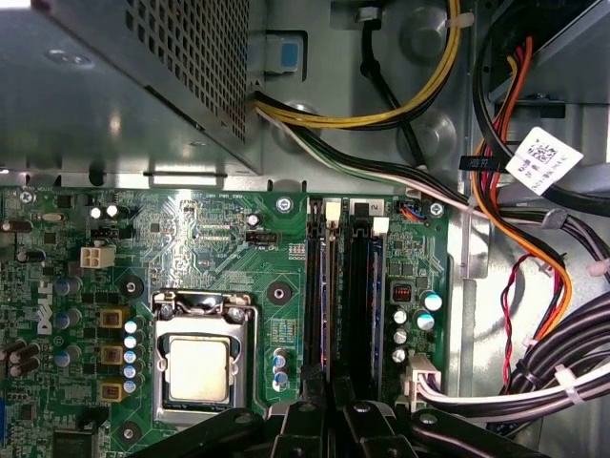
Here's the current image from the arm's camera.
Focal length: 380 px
Prompt: How much distance separates the camera from the surface at <520, 318> in centimetres? Number only.
Response: 19.3

Prompt: the depth at the motherboard seen at <239, 249> in centimetres? Number only.
Response: 18.6

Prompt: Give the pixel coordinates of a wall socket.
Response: not in this picture

